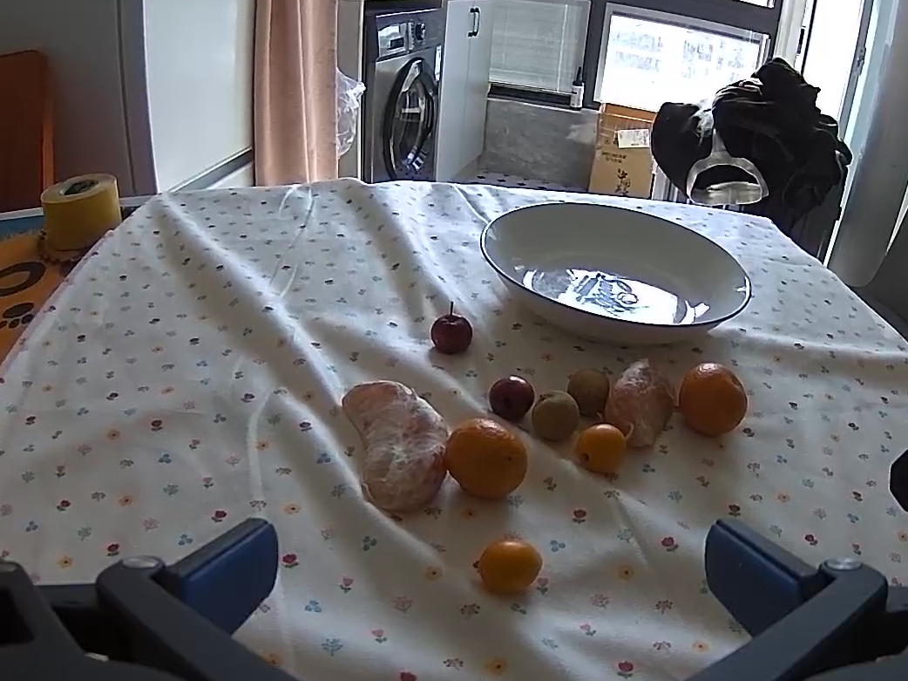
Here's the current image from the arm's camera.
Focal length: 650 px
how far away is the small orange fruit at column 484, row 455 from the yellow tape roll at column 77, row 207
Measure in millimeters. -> 463 millimeters
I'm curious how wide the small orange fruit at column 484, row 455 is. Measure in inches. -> 1.6 inches
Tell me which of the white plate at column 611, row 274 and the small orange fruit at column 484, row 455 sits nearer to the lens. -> the small orange fruit
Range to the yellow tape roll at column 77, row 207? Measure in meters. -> 0.491 meters
